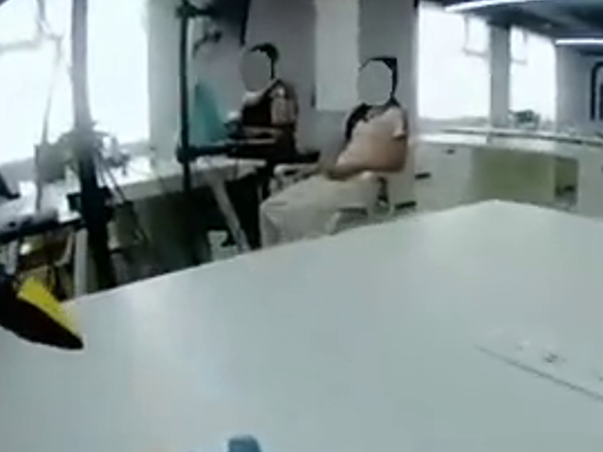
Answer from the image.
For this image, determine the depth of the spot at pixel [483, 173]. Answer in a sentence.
That's 242.5 cm.
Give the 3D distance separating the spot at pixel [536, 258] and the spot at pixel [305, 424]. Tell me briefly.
Somewhere around 38.7 cm.
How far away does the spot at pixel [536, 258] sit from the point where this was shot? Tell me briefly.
Looks like 51.5 cm.
